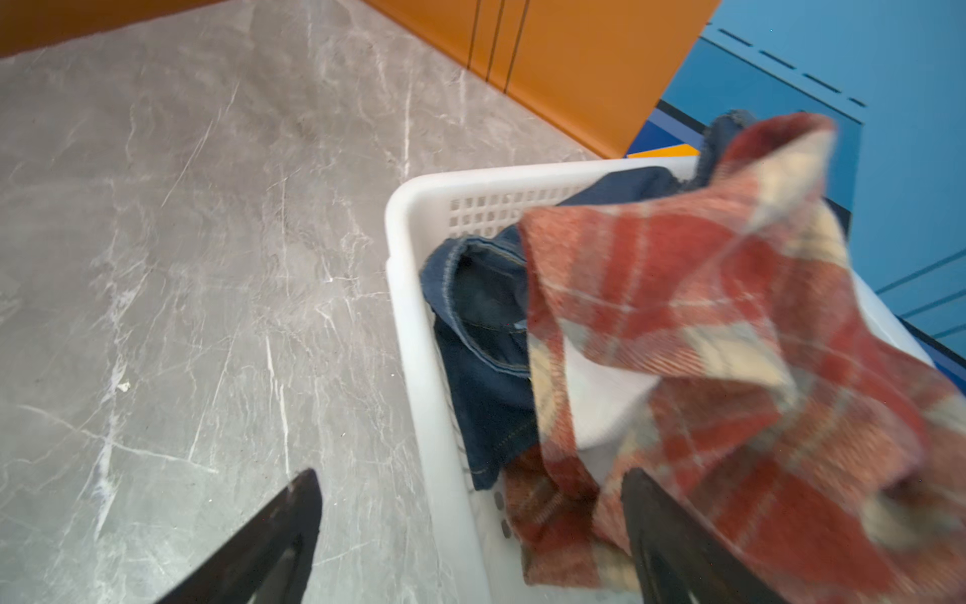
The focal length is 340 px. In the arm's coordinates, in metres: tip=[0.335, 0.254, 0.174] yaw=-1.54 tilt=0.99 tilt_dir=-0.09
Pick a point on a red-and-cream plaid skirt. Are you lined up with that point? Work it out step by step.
Red-and-cream plaid skirt: at (705, 293)
Where the gripper would land if lowered vertically: (441, 490)
Gap right in the picture: about 0.096 m
Gap up in the picture: about 0.063 m
Picture right, in the arm's axes = (cos(yaw), sin(yaw)) = (cos(-1.54), sin(-1.54)) = (0.031, -1.000)
Picture up, in the arm's axes = (-sin(yaw), cos(yaw)) = (1.000, 0.031)
Move = gap right * picture right + gap up * picture up = 0.096 * (0.031, -1.000) + 0.063 * (1.000, 0.031) = (0.066, -0.094) m
Goal = tip + move = (0.335, 0.254) + (0.066, -0.094) = (0.401, 0.160) m
Length of the move = sqrt(0.066^2 + (-0.094)^2) = 0.115 m
Lined up (within 0.02 m)? 0.115 >= 0.02, so no
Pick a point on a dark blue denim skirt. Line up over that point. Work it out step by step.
Dark blue denim skirt: at (491, 366)
Where the gripper would land if lowered vertically: (441, 490)
Gap right in the picture: about 0.030 m
Gap up in the picture: about 0.061 m
Picture right, in the arm's axes = (cos(yaw), sin(yaw)) = (cos(-1.54), sin(-1.54)) = (0.031, -1.000)
Picture up, in the arm's axes = (-sin(yaw), cos(yaw)) = (1.000, 0.031)
Move = gap right * picture right + gap up * picture up = 0.030 * (0.031, -1.000) + 0.061 * (1.000, 0.031) = (0.062, -0.028) m
Goal = tip + move = (0.335, 0.254) + (0.062, -0.028) = (0.397, 0.226) m
Length of the move = sqrt(0.062^2 + (-0.028)^2) = 0.068 m
Already lined up (within 0.02 m)? 0.068 >= 0.02, so no
